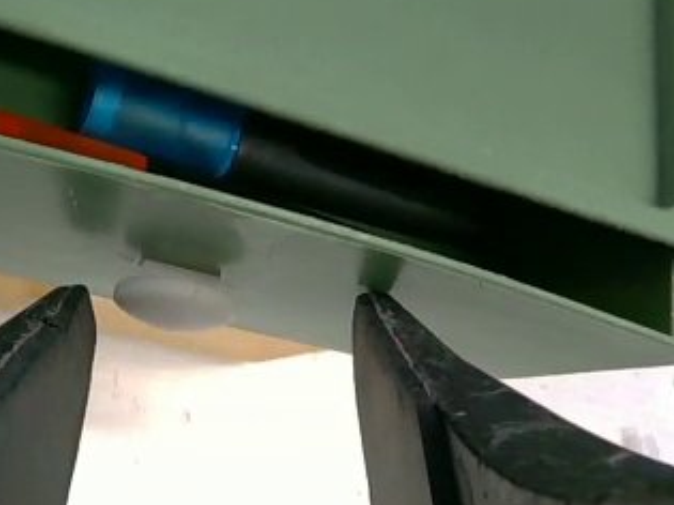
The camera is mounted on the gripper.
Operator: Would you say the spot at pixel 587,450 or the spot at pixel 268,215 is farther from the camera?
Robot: the spot at pixel 268,215
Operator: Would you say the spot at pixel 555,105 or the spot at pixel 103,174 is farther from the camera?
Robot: the spot at pixel 555,105
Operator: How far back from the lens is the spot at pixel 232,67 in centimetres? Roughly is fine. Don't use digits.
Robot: twelve centimetres
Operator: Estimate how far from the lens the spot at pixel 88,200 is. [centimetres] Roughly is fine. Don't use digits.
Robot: twelve centimetres
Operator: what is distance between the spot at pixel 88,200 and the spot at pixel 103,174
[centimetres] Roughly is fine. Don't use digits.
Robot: one centimetre
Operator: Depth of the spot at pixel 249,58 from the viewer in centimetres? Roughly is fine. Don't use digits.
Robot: twelve centimetres
